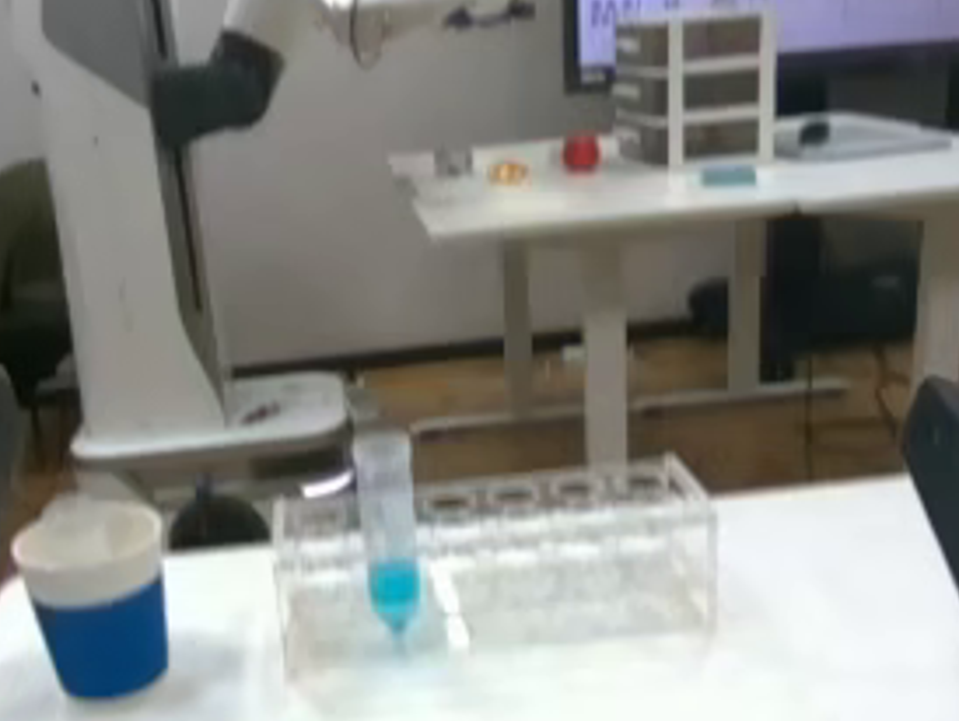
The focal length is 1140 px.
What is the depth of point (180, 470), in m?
2.274
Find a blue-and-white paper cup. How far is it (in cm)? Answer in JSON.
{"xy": [92, 561], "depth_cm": 56.0}
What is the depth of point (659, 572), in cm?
65.0
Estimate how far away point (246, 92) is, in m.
2.099
